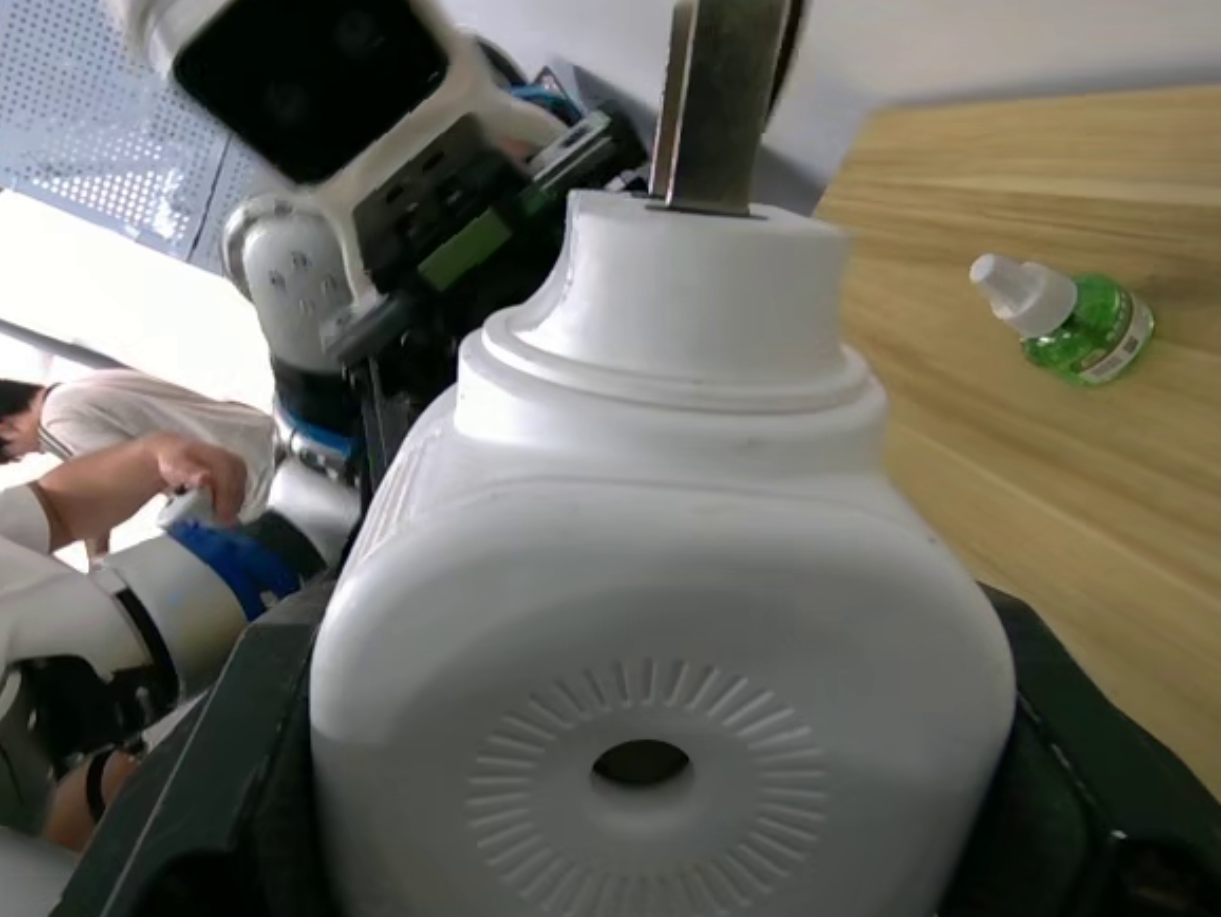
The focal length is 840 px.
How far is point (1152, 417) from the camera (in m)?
0.33
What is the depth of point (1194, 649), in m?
0.28
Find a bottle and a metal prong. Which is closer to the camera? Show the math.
Bottle: at (1086, 326), depth ≈ 34.4 cm
Metal prong: at (729, 55), depth ≈ 6.3 cm
Comparison: 6.3 < 34.4
Closer: metal prong
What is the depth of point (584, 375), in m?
0.06
